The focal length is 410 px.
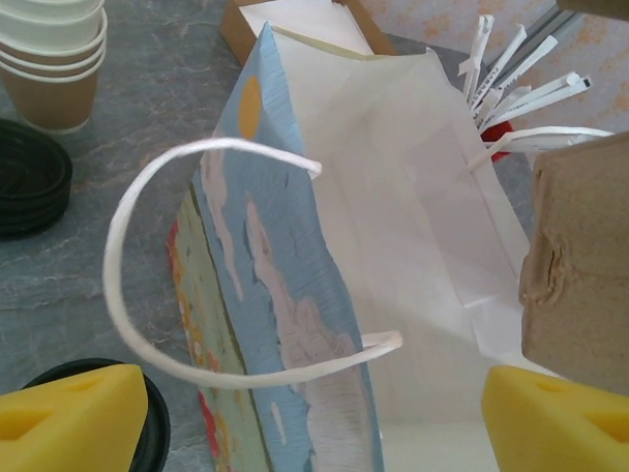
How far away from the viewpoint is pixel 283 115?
16.7 centimetres

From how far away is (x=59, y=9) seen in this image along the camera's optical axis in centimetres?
26.0

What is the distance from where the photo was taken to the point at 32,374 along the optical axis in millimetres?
308

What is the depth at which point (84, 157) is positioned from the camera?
388 millimetres

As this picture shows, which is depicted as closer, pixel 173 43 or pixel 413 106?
pixel 413 106

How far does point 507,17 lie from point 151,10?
1.992 feet

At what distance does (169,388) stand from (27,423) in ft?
0.99

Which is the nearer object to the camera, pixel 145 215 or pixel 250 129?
pixel 250 129

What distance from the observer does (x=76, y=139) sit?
0.39 m

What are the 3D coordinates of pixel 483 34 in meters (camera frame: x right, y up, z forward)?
(0.183, 0.218, 0.438)

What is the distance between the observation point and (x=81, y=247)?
0.36 m

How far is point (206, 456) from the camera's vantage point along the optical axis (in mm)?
339

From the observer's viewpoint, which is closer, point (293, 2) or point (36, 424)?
point (36, 424)

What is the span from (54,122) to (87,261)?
132mm

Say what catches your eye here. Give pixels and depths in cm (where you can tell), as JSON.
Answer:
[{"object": "napkin box", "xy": [293, 15], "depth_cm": 55.2}, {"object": "white handle", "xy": [115, 292]}]

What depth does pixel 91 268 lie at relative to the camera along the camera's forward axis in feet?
1.16

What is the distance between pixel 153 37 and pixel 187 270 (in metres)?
0.32

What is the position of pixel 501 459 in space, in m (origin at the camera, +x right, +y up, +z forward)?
(0.040, -0.048, 0.087)
